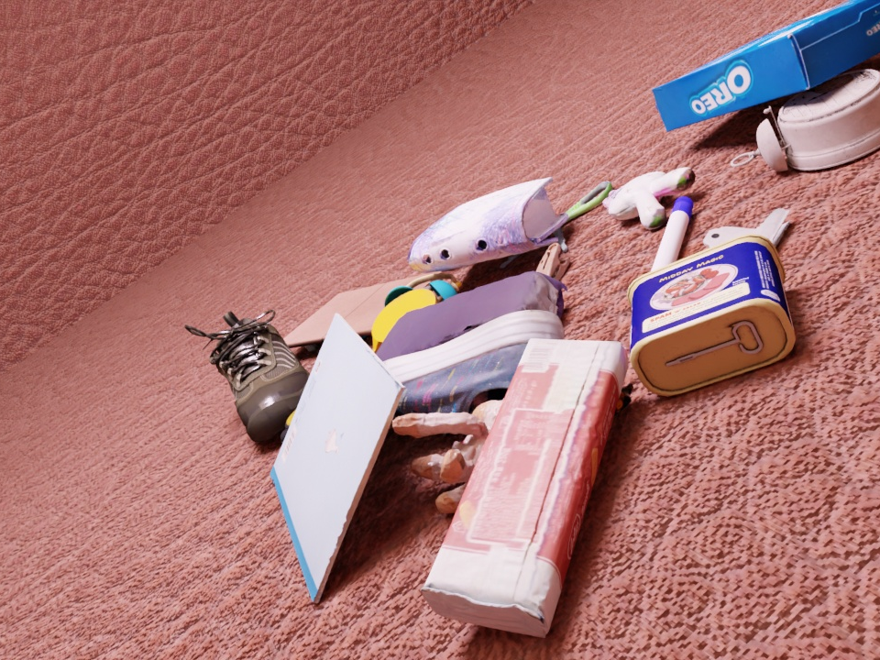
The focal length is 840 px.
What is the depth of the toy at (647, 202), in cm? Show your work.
Edges: (610, 215), (692, 169)
Physical span ≈ 10.0 cm
Apparent span = √((692 - 610)² + (215 - 169)²) = 94 px
Depth = focal length × physical span / apparent span = 840 × 10.0 / 94 = 89.4 cm
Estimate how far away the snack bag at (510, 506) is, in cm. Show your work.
Edges: (573, 339), (483, 627)
Physical span ≈ 19.9 cm
Apparent span = √((573 - 483)² + (627 - 339)²) = 302 px
Depth = focal length × physical span / apparent span = 840 × 19.9 / 302 = 55.4 cm
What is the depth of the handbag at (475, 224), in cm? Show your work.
Edges: (407, 256), (560, 215)
Physical span ≈ 18.2 cm
Apparent span = √((560 - 407)² + (256 - 215)²) = 158 px
Depth = focal length × physical span / apparent span = 840 × 18.2 / 158 = 96.8 cm
